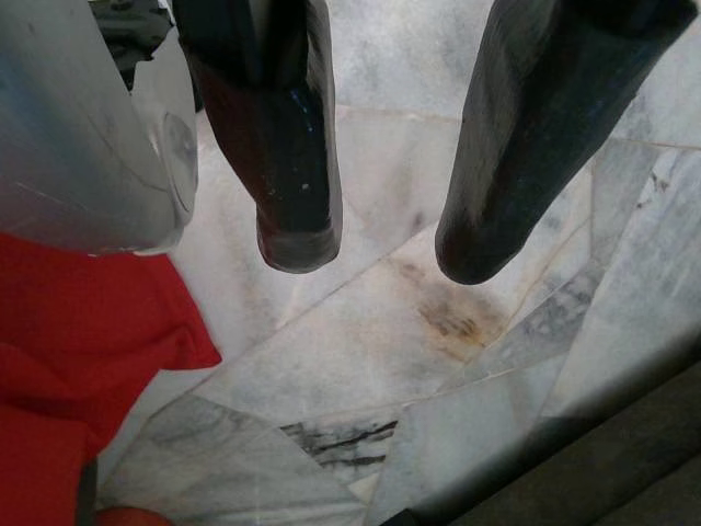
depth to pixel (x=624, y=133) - 632 mm.
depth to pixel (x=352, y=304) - 646 mm.
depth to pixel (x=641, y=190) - 678 mm.
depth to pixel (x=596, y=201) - 669 mm.
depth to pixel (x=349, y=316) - 653 mm.
